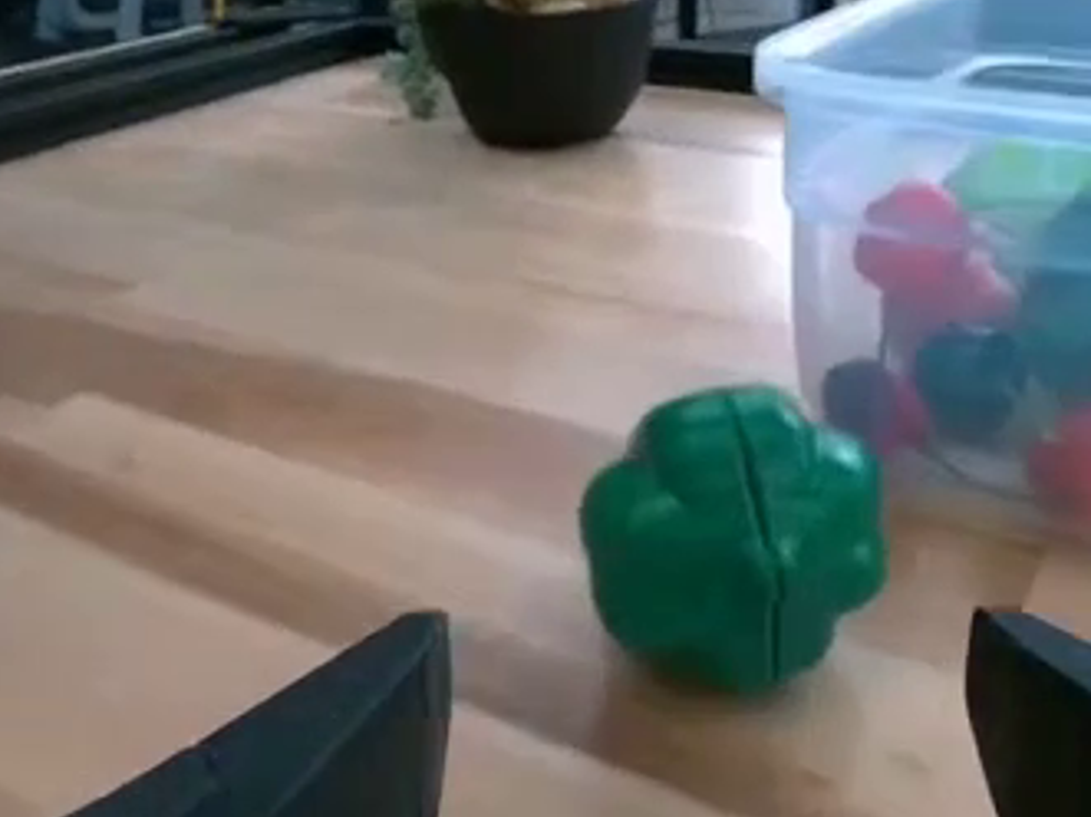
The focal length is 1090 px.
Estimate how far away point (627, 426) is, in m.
0.254
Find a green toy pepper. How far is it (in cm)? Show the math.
Pixel: (726, 515)
Opposite edges: (637, 652), (823, 429)
Apparent size = √((823 - 637)² + (652 - 429)²) = 290 px
True size ≈ 4.4 cm
Depth = focal length · true size / apparent size = 1090 · 4.4 / 290 = 16.5 cm
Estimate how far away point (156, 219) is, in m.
0.389
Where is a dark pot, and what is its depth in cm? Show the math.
Pixel: (545, 70)
Opposite edges: (450, 80), (644, 68)
Apparent size = √((644 - 450)² + (80 - 68)²) = 194 px
True size ≈ 8.1 cm
Depth = focal length · true size / apparent size = 1090 · 8.1 / 194 = 45.5 cm
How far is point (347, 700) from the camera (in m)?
0.084
